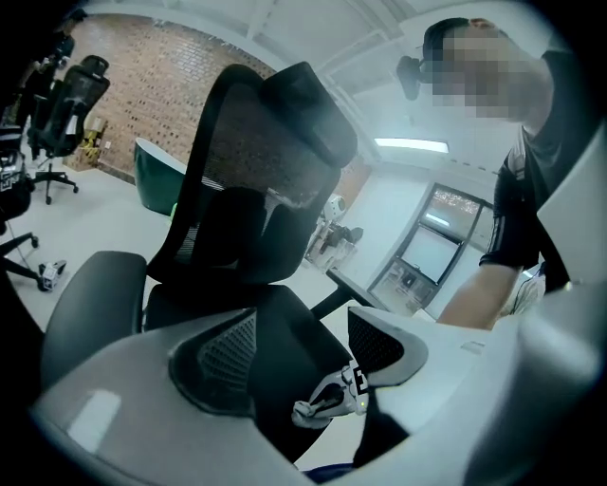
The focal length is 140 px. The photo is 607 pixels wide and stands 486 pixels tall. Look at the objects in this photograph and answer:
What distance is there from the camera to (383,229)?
2.490 metres

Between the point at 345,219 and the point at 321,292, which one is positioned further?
the point at 345,219

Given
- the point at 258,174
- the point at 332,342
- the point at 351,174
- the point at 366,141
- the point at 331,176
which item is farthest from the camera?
the point at 351,174

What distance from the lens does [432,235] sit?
2067mm

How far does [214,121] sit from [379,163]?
11.788 ft

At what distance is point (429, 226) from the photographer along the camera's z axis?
2.109 m

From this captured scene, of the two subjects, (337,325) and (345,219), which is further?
(345,219)

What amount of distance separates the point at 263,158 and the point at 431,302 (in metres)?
2.937

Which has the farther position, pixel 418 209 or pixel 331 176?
pixel 418 209

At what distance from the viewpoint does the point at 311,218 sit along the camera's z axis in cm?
52.1

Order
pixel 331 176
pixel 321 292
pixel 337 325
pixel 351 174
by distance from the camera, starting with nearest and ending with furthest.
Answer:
pixel 331 176, pixel 337 325, pixel 321 292, pixel 351 174

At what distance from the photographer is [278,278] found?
21.63 inches

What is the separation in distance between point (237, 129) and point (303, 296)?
64.72 inches

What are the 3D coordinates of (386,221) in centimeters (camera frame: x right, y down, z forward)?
(156.2, -36.7, 247.6)

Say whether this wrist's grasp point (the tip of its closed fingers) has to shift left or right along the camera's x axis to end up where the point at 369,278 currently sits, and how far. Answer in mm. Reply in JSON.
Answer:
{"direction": "right", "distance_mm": 1193}

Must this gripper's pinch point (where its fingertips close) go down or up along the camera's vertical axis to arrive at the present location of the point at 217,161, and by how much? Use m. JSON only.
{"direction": "up", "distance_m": 0.224}

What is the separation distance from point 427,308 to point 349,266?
1620mm

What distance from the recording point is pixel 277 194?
394mm

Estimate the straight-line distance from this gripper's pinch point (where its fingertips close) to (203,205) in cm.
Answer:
30.4

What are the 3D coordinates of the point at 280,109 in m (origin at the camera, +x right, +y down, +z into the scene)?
(-0.059, -0.328, 0.280)

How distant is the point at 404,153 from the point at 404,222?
1.379 metres

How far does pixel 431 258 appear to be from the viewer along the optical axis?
2.005 meters

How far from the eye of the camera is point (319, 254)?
274.4cm

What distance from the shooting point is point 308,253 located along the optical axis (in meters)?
2.998

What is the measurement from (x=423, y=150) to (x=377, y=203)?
1.330m

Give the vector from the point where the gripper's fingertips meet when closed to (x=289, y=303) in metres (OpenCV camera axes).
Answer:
(-0.059, 0.173, 0.384)

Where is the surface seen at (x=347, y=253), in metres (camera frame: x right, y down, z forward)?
(0.858, 0.253, 2.728)
